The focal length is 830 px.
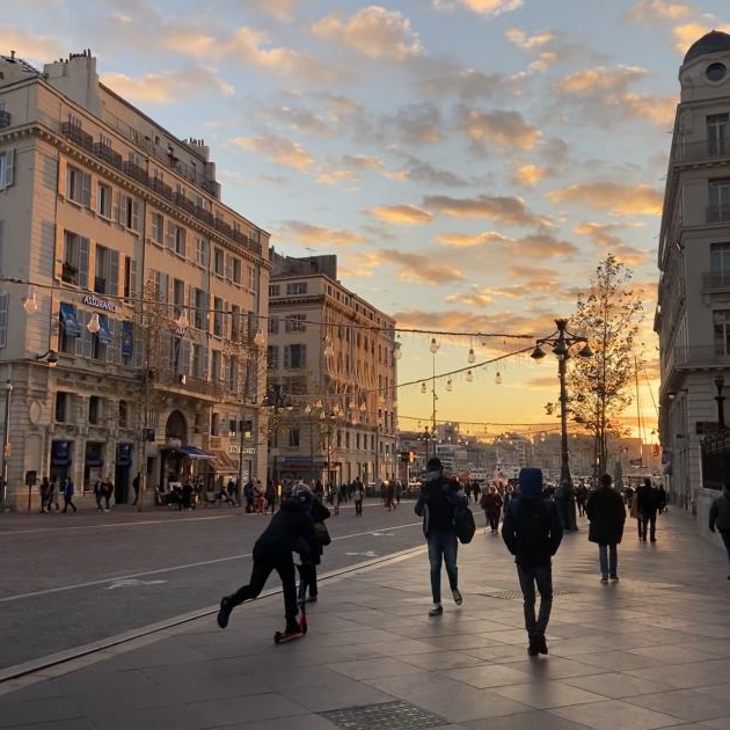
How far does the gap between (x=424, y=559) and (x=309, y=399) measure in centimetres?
5098

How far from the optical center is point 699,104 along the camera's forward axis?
143ft

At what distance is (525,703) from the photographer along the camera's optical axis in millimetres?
5880

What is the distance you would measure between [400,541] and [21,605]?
43.4 ft

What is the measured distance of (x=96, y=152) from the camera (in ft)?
141

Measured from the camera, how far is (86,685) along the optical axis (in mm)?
6403

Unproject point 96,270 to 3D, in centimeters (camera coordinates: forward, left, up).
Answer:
(4336, 1405, 494)

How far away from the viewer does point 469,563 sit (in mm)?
16489

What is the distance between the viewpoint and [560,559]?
57.9 feet

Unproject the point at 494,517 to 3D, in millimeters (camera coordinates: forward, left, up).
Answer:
(26627, -4159, -4906)

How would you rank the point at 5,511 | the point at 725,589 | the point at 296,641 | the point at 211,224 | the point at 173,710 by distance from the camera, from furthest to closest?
1. the point at 211,224
2. the point at 5,511
3. the point at 725,589
4. the point at 296,641
5. the point at 173,710

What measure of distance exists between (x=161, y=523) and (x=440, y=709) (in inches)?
1046

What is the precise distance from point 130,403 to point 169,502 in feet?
18.9

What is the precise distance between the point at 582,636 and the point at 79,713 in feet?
16.7

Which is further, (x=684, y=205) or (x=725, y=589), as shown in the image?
(x=684, y=205)

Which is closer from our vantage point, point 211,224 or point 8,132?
point 8,132

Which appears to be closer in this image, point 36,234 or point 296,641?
point 296,641

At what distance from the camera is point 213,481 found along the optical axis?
5442 cm

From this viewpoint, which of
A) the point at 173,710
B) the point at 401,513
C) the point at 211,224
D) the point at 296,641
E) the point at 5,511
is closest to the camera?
the point at 173,710

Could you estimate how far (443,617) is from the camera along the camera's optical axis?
9.68 m

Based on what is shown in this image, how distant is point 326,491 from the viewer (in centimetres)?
6560

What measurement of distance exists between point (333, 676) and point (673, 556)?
13.5m

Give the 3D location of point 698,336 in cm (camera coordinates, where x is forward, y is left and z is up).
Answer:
(4216, -1697, 144)
